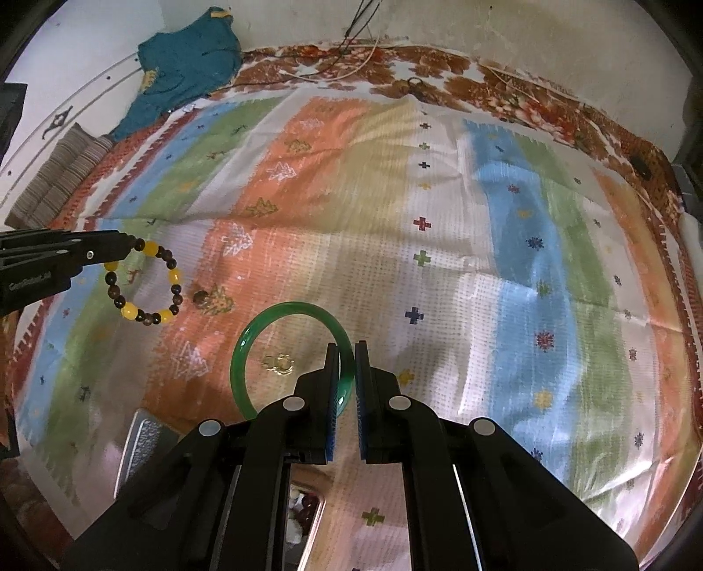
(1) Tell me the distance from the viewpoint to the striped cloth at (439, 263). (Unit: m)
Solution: Somewhere near 0.25 m.
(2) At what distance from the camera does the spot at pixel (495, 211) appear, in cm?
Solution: Roughly 30 cm.
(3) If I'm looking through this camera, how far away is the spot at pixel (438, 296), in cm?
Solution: The depth is 24 cm.
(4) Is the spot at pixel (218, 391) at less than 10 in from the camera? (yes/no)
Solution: Yes
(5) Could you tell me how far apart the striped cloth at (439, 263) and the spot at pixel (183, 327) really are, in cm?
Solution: 26 cm or so.
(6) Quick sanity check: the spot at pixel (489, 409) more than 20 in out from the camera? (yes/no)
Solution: No
